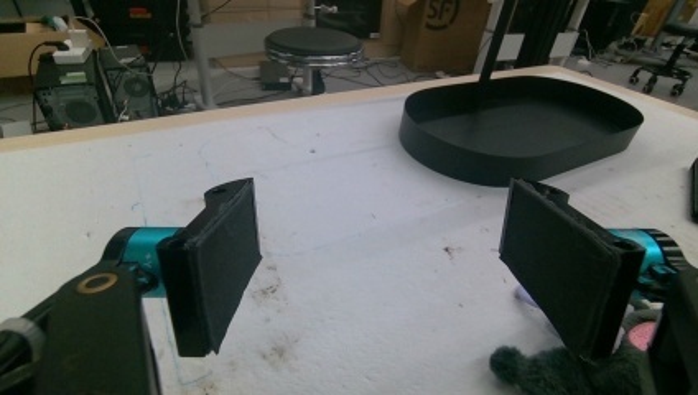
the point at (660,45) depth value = 324.1 centimeters
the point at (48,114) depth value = 112.5 centimeters
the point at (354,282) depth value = 20.9 centimeters
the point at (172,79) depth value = 197.4 centimeters
